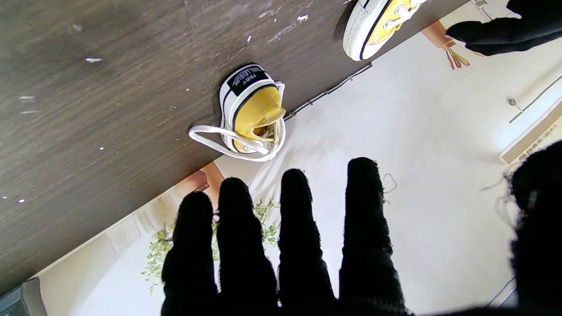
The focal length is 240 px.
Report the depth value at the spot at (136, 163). ~32.3 centimetres
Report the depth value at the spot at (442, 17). ~60.3 centimetres
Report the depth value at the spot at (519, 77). ~55.1 centimetres
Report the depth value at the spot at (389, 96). ~56.8 centimetres
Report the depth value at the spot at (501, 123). ~53.1 centimetres
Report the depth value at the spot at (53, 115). ~16.3 centimetres
